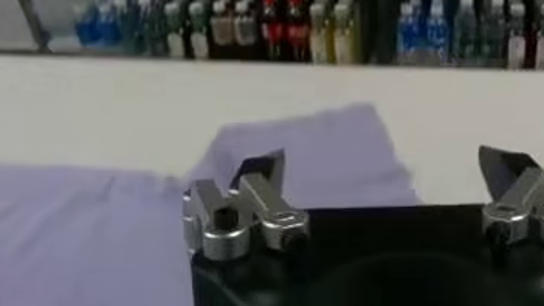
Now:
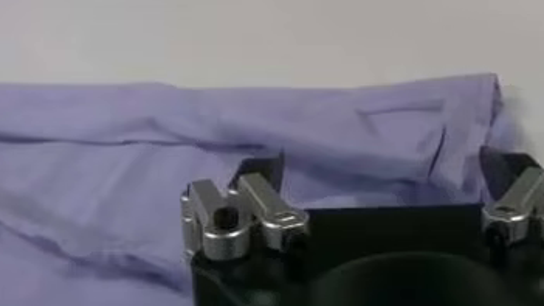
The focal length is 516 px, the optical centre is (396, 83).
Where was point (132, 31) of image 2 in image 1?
[30, 162]
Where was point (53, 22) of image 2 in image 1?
out of view
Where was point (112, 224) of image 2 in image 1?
out of view
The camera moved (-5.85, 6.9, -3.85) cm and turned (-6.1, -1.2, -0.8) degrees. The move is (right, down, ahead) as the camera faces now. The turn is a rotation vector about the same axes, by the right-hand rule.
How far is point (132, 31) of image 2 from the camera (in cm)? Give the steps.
Same point in image 1: (30, 162)
Lens distortion: small
Corrected for the turn = (30, 162) rotated by (6.1, 1.2, 0.8) degrees = (49, 101)
Parallax in x = 49 - 132 = -83 px
Pixels from centre = 49 - 396 = -347 px
Depth = (focal length × move right - pixels from centre × move ahead) / parallax = (516 × (-5.85) - (-347) × (-3.85)) / (-83) = (-3018.6 - 1335.95) / (-83) = -4354.55 / (-83) = 52.5 cm
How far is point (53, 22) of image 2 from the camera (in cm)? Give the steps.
Same point in image 1: out of view, so can't triangulate
Estimated depth ≈ 54.2 cm
